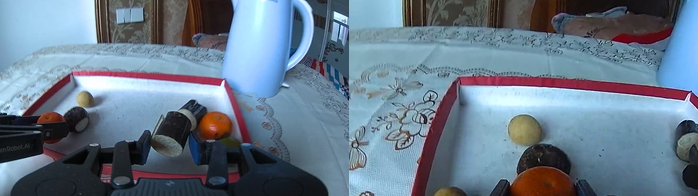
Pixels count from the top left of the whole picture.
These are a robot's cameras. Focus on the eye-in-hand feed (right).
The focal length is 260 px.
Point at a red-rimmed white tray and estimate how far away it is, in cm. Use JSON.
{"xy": [435, 122], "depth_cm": 20.2}
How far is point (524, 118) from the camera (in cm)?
23.5
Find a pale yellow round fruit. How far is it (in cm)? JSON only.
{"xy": [524, 129], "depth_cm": 22.6}
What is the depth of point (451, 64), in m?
0.379
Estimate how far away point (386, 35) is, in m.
0.489
